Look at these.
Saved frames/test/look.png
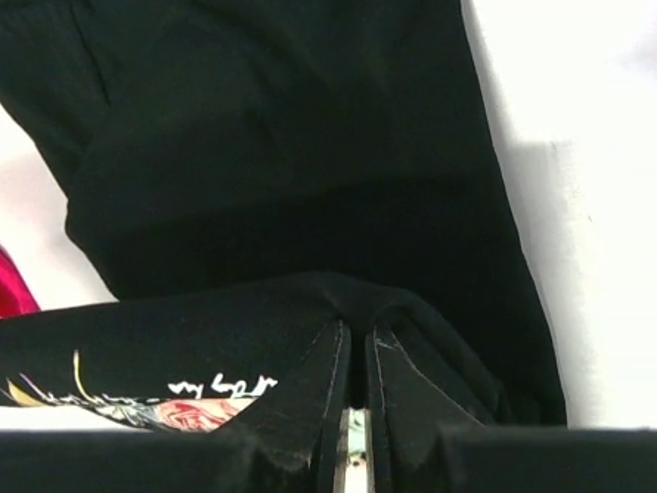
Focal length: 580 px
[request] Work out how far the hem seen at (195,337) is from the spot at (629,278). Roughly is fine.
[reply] 149 millimeters
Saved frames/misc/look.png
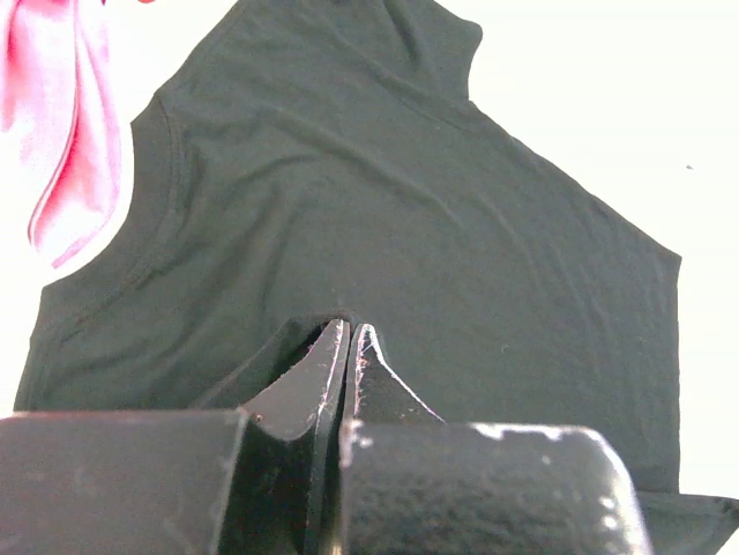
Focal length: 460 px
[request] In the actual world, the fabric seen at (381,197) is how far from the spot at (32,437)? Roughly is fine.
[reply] 380 millimeters
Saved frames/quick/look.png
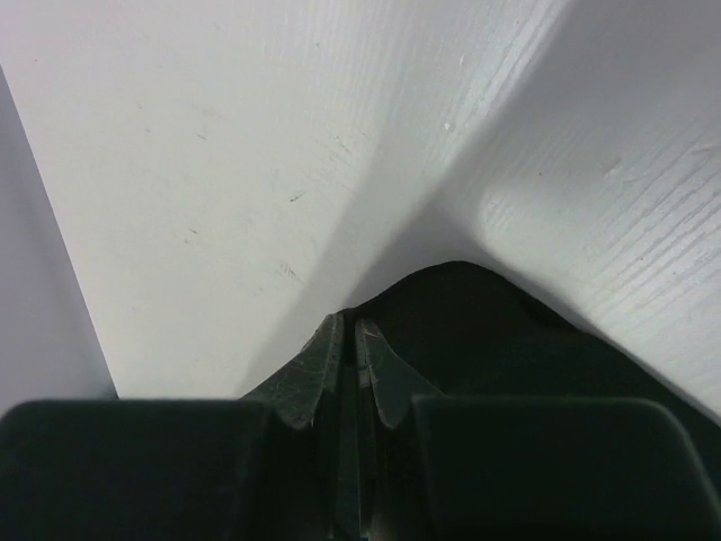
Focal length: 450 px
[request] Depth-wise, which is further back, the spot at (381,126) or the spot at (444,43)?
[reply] The spot at (381,126)
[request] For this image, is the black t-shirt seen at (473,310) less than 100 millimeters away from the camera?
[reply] No
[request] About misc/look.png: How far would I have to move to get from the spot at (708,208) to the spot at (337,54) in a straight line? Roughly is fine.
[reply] 702 millimeters
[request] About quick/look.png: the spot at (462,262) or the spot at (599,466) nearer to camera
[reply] The spot at (599,466)
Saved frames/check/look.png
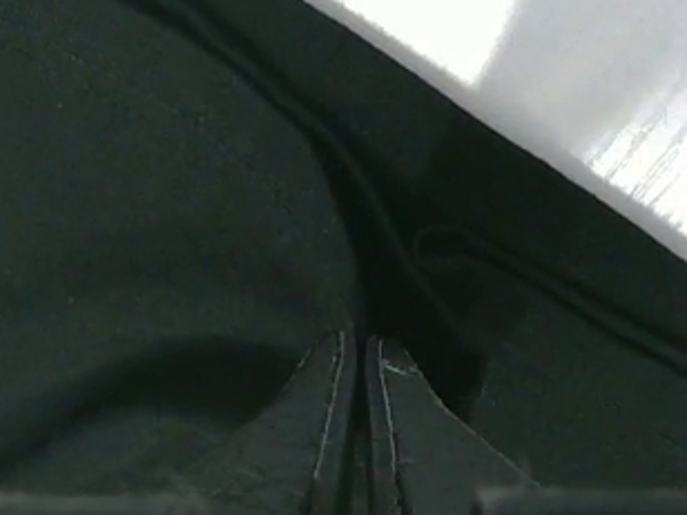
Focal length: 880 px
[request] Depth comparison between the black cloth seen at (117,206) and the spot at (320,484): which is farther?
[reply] The black cloth seen at (117,206)
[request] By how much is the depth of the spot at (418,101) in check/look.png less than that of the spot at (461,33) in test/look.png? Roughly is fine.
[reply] 37 millimeters
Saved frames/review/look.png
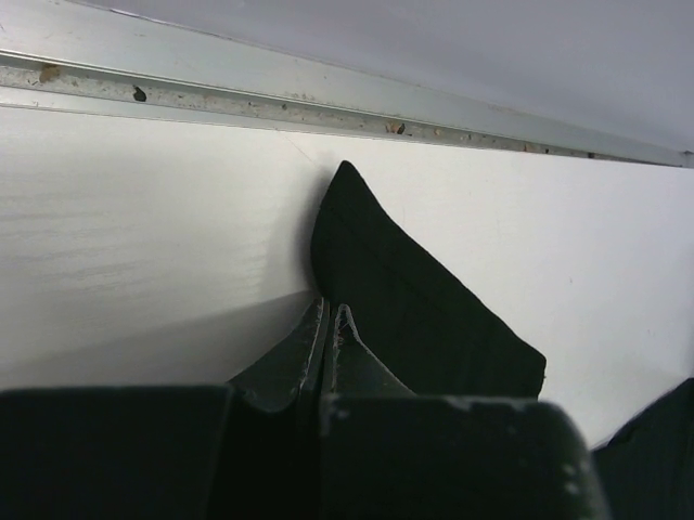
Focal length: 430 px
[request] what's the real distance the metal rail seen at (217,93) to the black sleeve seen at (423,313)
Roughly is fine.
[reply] 127 millimeters
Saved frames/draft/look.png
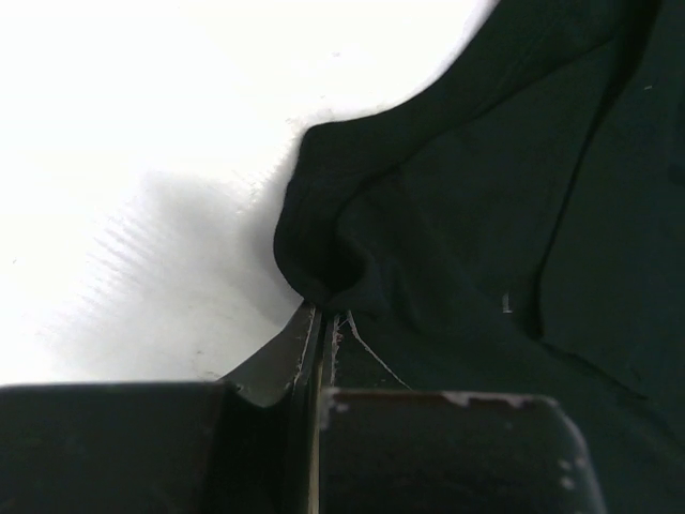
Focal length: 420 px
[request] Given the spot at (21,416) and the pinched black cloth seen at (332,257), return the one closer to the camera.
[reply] The spot at (21,416)
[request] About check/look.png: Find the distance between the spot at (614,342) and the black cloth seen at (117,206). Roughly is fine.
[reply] 99 millimeters
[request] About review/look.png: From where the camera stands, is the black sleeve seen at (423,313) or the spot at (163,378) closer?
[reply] The spot at (163,378)
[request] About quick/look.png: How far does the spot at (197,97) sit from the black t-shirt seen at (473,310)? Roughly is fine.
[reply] 165 millimeters
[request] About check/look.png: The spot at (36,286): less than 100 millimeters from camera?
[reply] No
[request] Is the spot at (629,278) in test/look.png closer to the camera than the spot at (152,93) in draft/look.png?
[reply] No
